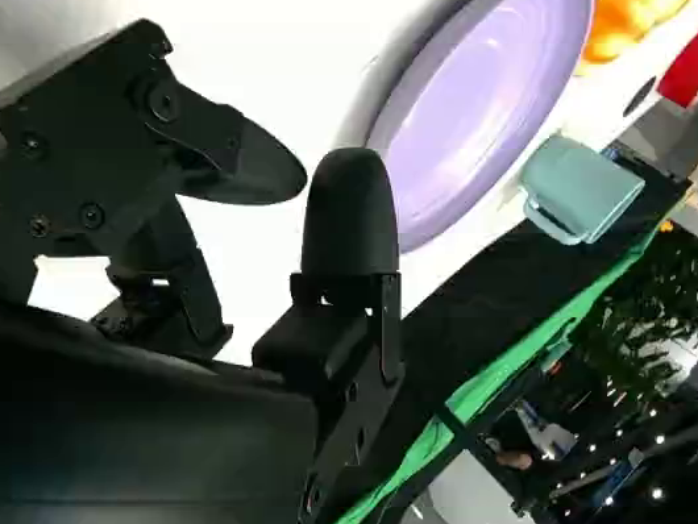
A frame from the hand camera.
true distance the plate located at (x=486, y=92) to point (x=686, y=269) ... 13.5 ft
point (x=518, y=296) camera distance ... 3.3 ft
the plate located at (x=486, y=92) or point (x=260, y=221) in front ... point (x=260, y=221)
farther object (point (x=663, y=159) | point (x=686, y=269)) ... point (x=686, y=269)
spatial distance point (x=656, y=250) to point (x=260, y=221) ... 13.9 ft
